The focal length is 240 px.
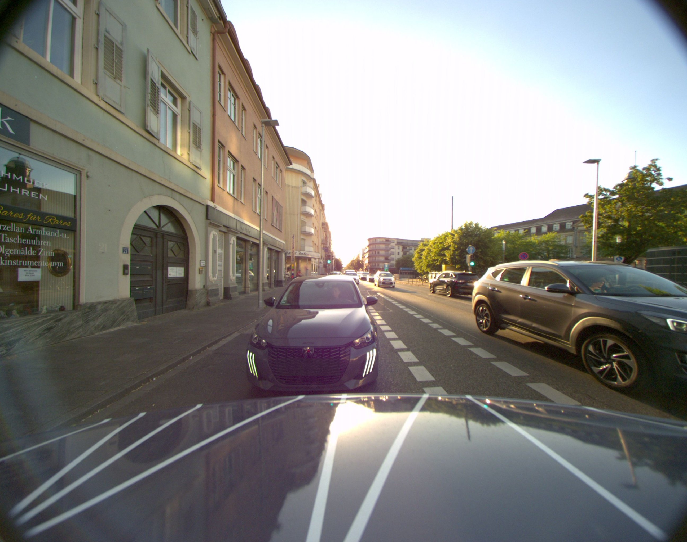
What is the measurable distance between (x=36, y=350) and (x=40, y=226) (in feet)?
6.87

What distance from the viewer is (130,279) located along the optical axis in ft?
20.3

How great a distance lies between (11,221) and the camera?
3.77 meters

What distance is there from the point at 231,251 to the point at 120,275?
550cm

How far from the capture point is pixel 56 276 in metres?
4.54

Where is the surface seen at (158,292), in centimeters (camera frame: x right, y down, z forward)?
(-550, 55, 711)

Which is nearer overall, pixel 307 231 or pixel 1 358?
pixel 1 358

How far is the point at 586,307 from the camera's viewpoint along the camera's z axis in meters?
3.34

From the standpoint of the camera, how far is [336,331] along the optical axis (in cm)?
313

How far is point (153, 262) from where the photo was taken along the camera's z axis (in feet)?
22.8

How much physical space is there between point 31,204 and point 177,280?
3.84m

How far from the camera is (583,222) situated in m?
16.3

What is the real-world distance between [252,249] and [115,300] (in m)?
10.4

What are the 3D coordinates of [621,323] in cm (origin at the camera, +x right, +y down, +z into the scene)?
(332, 59, 289)

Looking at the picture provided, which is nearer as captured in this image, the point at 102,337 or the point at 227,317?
the point at 102,337

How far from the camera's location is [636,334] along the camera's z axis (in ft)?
9.03

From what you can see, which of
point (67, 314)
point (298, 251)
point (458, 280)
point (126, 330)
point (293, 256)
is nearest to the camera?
point (67, 314)

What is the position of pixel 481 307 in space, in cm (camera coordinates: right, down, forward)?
(330, 82, 583)

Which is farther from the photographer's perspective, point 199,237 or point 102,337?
point 199,237

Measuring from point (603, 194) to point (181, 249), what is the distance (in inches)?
890

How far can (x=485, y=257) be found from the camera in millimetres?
25062

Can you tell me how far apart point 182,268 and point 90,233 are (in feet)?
11.0

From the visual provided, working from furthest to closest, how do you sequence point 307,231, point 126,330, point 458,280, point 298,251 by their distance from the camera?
point 307,231 → point 298,251 → point 458,280 → point 126,330
